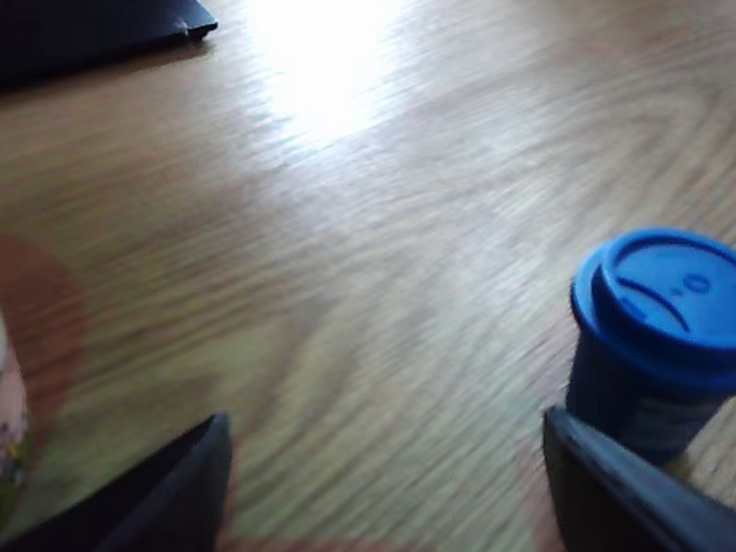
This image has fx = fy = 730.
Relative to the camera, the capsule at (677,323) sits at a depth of 12.3 cm.
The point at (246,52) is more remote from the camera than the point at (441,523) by 12.3 cm.
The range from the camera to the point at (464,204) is 20.5 cm.
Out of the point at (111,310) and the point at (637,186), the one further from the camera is the point at (637,186).
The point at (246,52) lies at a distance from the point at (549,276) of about 14.2 cm.
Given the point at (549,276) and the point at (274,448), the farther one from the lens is the point at (549,276).
